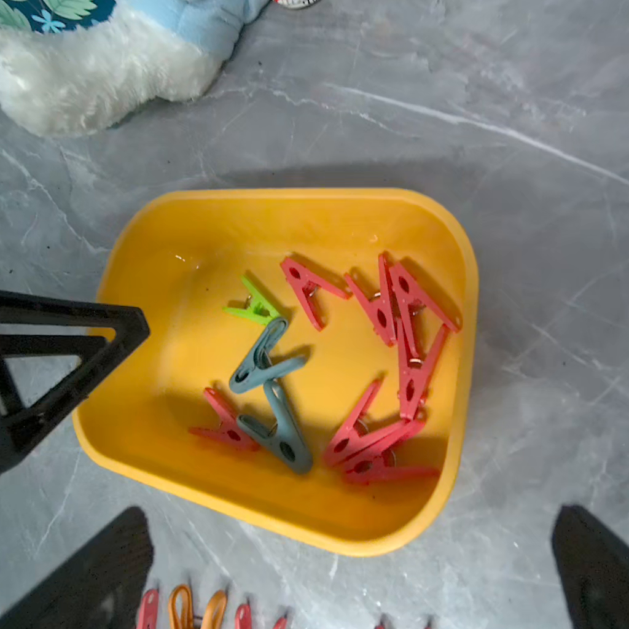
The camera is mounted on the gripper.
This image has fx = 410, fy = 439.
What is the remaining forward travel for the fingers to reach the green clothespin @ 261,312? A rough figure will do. 0.20 meters.
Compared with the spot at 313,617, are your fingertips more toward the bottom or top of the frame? Top.
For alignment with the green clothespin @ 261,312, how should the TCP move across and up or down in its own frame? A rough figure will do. Left by 0.06 meters and down by 0.06 meters.
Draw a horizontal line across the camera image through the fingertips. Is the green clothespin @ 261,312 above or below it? Above.
